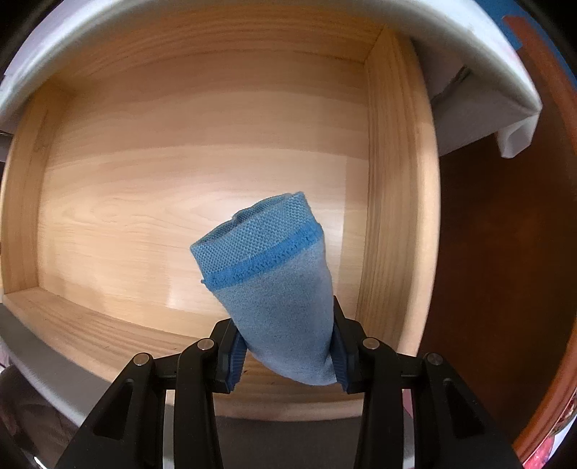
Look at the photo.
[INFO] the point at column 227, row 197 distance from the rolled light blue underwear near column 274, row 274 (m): 0.106
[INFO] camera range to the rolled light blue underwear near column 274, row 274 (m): 0.075
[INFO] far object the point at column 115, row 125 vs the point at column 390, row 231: point at column 115, row 125
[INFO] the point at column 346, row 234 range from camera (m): 0.167
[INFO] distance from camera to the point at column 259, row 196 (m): 0.162
